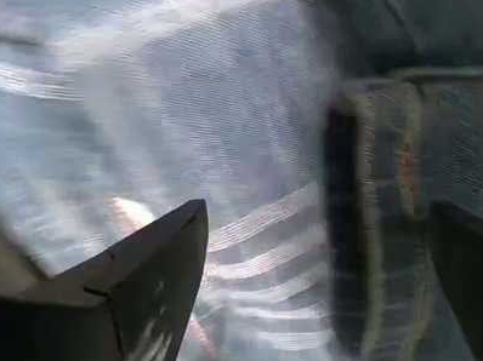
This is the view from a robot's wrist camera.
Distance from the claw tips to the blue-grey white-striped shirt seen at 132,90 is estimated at 7.0 cm.
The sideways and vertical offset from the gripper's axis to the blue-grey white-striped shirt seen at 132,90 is 5.7 cm to the left and 3.0 cm up.
